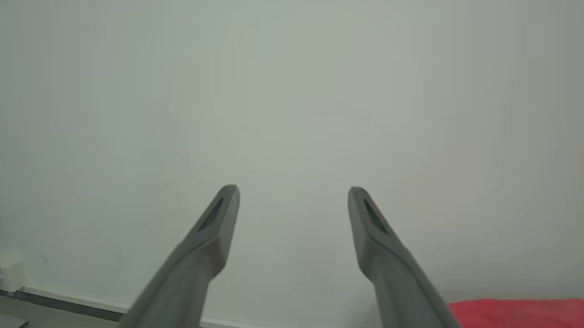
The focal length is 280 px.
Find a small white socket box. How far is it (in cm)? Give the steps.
Position in the image: (8, 274)
Edge pixels: (5, 253), (10, 295)
Span in the image = sqrt((10 - 5)^2 + (295 - 253)^2) = 42 px
Real span ≈ 12.6 cm
Depth = focal length * real span / span in the image = 280 * 12.6 / 42 = 84.0 cm
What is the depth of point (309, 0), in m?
0.47
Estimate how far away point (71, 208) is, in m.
0.71
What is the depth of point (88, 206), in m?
0.69
